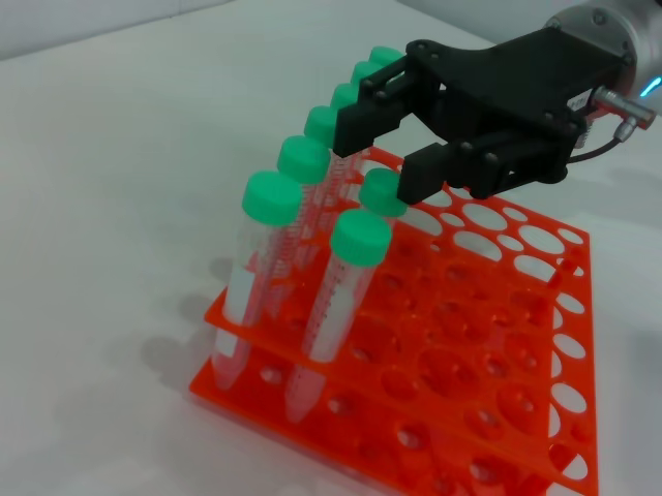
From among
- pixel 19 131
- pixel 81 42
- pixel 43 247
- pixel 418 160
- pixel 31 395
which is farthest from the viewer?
pixel 81 42

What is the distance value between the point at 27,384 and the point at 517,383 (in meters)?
0.211

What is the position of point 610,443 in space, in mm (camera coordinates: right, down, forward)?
(153, 103, 340)

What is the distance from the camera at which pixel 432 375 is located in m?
0.286

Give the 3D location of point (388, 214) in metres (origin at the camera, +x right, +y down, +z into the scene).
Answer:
(0.026, -0.015, 0.252)

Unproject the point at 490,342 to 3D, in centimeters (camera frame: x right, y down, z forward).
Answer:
(8.0, 4.4, 30.3)

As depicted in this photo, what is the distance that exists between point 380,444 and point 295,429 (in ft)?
0.127

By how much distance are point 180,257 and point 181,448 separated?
12.3cm

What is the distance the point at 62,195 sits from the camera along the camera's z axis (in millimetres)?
370

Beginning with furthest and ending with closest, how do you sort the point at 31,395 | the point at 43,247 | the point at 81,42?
the point at 81,42 → the point at 43,247 → the point at 31,395

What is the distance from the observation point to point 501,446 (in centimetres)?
25.1

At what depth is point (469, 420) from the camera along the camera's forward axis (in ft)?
0.853

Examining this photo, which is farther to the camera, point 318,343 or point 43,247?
point 43,247

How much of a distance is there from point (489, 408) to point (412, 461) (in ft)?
0.140

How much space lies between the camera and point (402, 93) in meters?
0.272

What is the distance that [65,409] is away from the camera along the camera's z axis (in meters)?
0.264

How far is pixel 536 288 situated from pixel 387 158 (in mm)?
122

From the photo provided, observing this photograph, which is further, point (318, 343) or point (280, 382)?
point (280, 382)

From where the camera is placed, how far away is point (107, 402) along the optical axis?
0.272m

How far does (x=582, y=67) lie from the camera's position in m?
0.286

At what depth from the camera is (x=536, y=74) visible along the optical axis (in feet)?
0.900

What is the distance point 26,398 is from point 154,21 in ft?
1.463

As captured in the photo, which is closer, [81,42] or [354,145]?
[354,145]
